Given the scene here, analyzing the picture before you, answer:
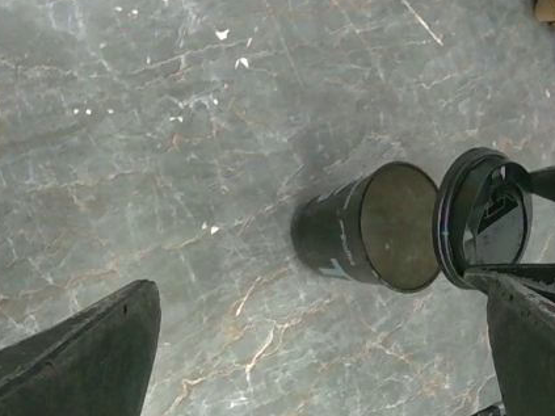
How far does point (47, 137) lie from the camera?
348 mm

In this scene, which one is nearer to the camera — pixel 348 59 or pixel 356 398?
pixel 356 398

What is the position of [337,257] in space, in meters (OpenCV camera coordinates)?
(0.042, 0.034, 0.383)

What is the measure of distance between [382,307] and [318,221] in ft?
0.420

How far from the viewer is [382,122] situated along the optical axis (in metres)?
0.506

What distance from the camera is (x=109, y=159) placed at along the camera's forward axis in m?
0.367

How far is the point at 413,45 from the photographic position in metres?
0.544

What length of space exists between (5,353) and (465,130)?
1.779 ft

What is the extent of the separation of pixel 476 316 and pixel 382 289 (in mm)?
135

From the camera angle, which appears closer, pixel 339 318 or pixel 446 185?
pixel 446 185

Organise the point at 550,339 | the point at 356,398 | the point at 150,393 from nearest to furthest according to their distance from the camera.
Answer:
1. the point at 550,339
2. the point at 150,393
3. the point at 356,398

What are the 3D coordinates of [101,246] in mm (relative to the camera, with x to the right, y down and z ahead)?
(-107, 24, 358)

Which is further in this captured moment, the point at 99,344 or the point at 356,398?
the point at 356,398

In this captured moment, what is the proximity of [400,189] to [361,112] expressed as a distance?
143 mm

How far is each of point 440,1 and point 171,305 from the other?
1.356 feet

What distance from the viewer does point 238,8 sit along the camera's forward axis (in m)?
0.433

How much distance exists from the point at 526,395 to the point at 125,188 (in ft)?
0.986

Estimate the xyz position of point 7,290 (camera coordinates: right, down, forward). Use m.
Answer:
(-0.149, 0.046, 0.327)

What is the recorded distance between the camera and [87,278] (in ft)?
1.152

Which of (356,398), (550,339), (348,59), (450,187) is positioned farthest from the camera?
(348,59)

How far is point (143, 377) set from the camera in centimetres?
13.9

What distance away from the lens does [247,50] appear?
43.4 cm

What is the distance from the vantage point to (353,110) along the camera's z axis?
1.602ft
